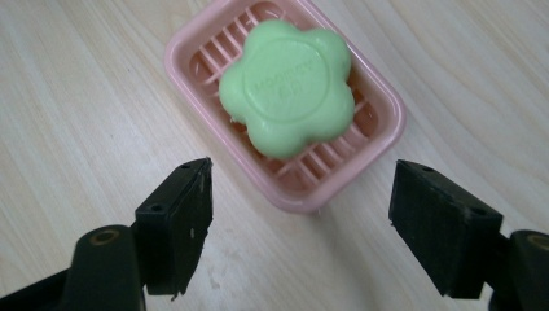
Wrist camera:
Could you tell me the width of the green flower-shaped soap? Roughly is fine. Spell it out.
six centimetres
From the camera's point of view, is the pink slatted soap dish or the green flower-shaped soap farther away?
the pink slatted soap dish
